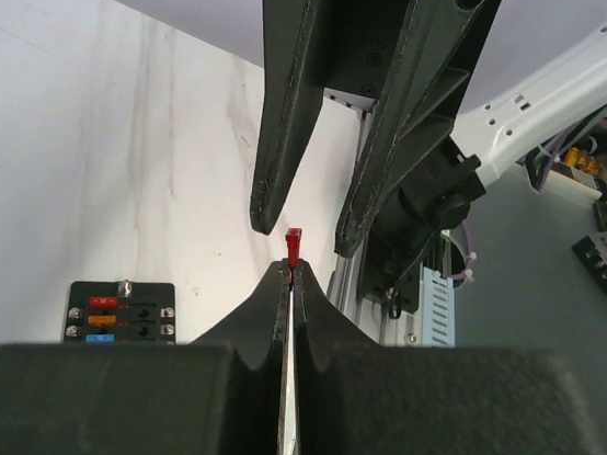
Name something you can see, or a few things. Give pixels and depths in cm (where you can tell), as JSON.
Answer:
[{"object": "fuse box", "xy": [122, 313], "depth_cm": 33.9}, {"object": "marble worktop", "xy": [50, 148], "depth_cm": 42.6}, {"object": "small red fuse", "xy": [294, 246]}]

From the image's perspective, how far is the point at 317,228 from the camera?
1.623 ft

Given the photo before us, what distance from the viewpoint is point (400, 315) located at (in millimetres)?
455

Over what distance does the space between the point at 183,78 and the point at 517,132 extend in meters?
0.414

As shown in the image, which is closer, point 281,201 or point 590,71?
point 281,201

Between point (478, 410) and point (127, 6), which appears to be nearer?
point (478, 410)

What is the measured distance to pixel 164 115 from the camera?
0.513 m

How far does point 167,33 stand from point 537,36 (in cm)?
54.6

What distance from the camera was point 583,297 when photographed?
1.981ft

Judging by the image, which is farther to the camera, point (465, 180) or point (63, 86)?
point (63, 86)

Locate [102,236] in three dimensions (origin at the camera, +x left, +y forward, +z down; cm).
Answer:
(18.6, 39.0, 0.8)

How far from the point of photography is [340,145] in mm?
603

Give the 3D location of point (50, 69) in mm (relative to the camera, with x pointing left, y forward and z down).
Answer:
(299, 490, -187)

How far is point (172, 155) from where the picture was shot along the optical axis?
47.9 centimetres

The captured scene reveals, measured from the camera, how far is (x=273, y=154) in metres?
0.132

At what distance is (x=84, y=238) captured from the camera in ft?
1.258

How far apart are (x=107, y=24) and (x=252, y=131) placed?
0.261 m

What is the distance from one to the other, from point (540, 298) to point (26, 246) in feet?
1.940
